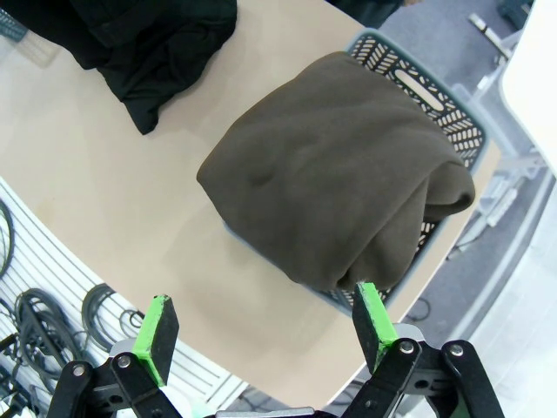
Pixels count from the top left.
**Question:** i need the depth for point (x=98, y=49)
Reply in plain English.
**Answer:** Point (x=98, y=49) sits 27.3 cm from the camera.

**Question:** Can you estimate how far point (x=253, y=90) is from point (x=328, y=143)? Reply in plain English.
**Answer:** The vector from point (x=328, y=143) to point (x=253, y=90) has a length of 25.7 cm.

**Question:** Could you tell me how far apart point (x=88, y=106) and point (x=399, y=306) really are? Reply in plain English.
**Answer:** A string stretched from point (x=88, y=106) to point (x=399, y=306) would measure 61.6 cm.

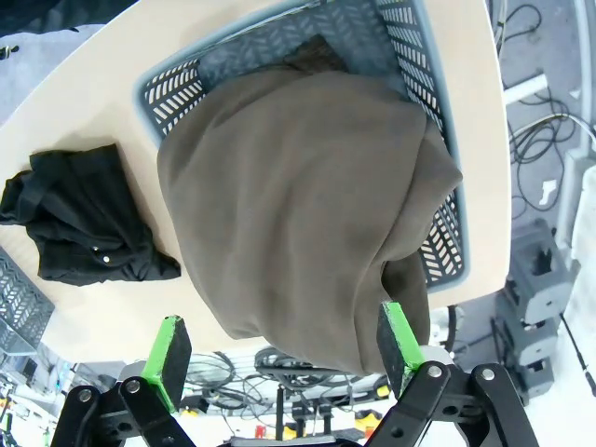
**Question:** i need the depth for point (x=260, y=315)
Reply in plain English.
**Answer:** Point (x=260, y=315) sits 23.5 cm from the camera.

**Question:** Can you estimate how far point (x=15, y=326) is from point (x=434, y=141)? Reply in plain English.
**Answer:** The vector from point (x=434, y=141) to point (x=15, y=326) has a length of 79.3 cm.

**Question:** Could you tell me how far apart point (x=260, y=315) and point (x=103, y=139) really are? Reply in plain English.
**Answer:** A string stretched from point (x=260, y=315) to point (x=103, y=139) would measure 32.6 cm.

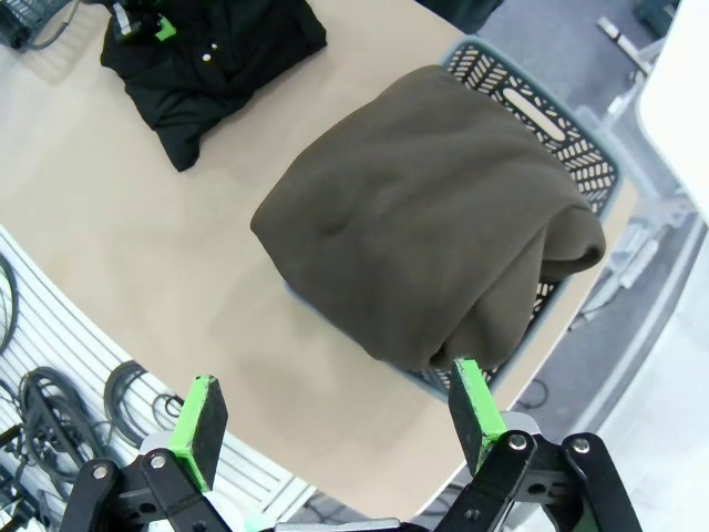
**Question:** i need the depth for point (x=561, y=303)
Reply in plain English.
**Answer:** Point (x=561, y=303) sits 47.8 cm from the camera.

**Question:** Can you estimate how far point (x=561, y=303) is from point (x=196, y=74)? Reply in plain English.
**Answer:** The vector from point (x=196, y=74) to point (x=561, y=303) has a length of 51.5 cm.

**Question:** Could you tell me how far apart point (x=223, y=317) and point (x=575, y=18) really are? Reply in plain English.
**Answer:** A string stretched from point (x=223, y=317) to point (x=575, y=18) would measure 185.7 cm.

